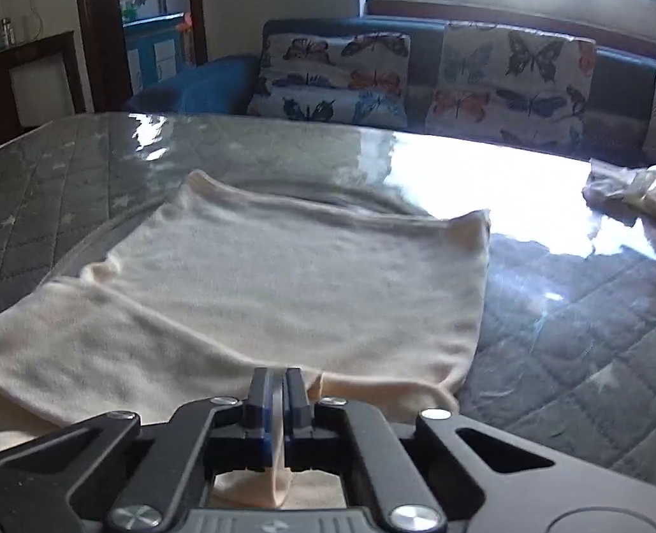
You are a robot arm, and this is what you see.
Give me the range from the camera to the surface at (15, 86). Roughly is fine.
~242 cm.
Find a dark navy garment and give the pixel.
Not found.
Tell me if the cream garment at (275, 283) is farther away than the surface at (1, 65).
No.
